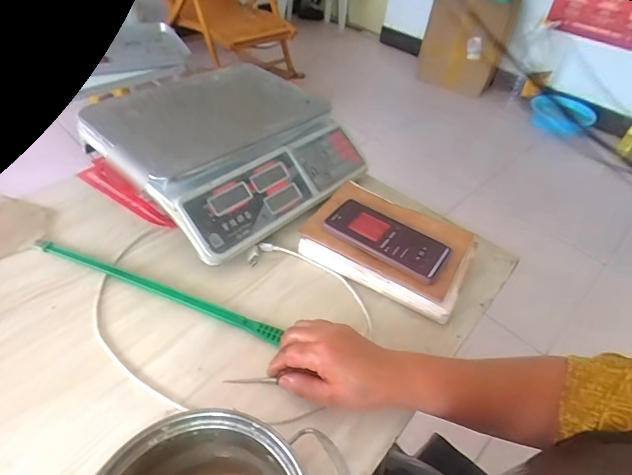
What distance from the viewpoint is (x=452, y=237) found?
560 millimetres

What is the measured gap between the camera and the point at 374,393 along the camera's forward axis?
37.2cm

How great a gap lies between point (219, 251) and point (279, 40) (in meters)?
2.06

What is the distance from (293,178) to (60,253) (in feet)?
1.04

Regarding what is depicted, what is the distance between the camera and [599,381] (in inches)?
12.76

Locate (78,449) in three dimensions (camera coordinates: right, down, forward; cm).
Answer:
(-21.5, 19.2, 37.0)

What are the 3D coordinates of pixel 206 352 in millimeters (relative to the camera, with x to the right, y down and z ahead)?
(-118, 123, 440)

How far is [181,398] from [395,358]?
214 mm

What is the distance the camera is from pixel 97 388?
408mm

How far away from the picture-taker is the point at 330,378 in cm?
37.6

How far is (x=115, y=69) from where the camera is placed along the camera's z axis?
1.59m

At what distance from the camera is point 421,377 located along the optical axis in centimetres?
38.4

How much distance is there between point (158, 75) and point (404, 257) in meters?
1.44

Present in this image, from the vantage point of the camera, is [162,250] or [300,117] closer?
[162,250]

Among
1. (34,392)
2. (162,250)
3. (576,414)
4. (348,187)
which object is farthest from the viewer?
(348,187)

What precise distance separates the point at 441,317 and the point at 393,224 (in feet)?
0.48

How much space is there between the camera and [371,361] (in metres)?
0.37

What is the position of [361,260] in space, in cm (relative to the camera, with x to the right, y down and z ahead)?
(5.9, 2.9, 52.3)

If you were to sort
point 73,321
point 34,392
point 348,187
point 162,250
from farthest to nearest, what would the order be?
point 348,187, point 162,250, point 73,321, point 34,392

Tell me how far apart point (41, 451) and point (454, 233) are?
0.52 m

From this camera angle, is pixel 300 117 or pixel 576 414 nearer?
pixel 576 414

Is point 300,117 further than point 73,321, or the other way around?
point 300,117

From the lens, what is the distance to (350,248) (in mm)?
533
